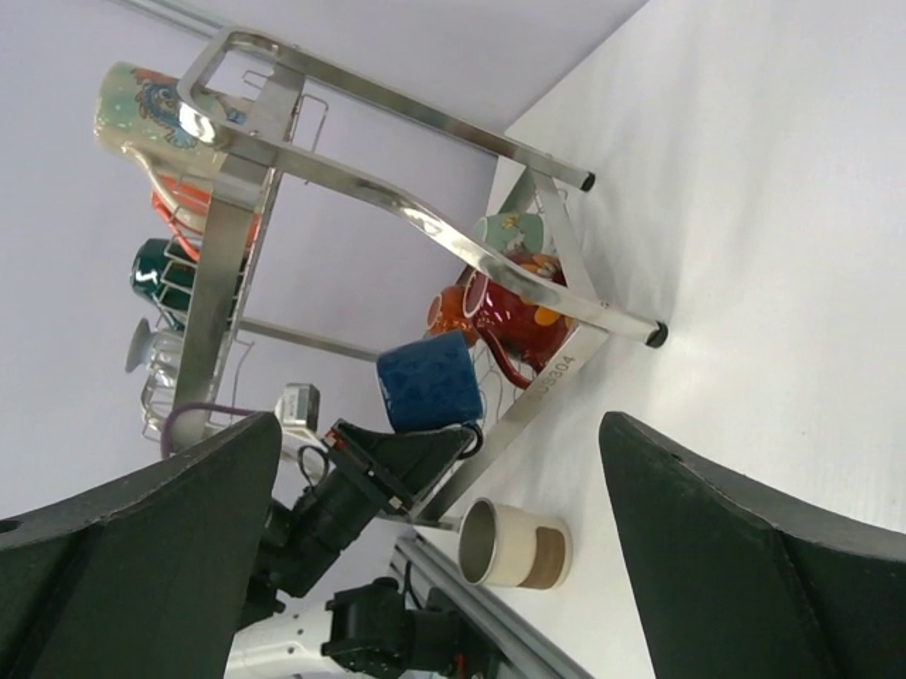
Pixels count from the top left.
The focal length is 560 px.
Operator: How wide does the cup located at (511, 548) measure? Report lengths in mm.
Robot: 66 mm or so.
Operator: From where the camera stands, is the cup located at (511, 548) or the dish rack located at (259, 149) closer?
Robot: It looks like the dish rack is nearer.
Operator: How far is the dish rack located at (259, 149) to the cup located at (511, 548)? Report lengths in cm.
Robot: Roughly 37.7 cm.
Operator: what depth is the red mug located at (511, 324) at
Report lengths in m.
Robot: Around 0.514 m.
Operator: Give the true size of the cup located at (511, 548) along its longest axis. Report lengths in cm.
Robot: I'd put the cup located at (511, 548) at 10.6 cm.
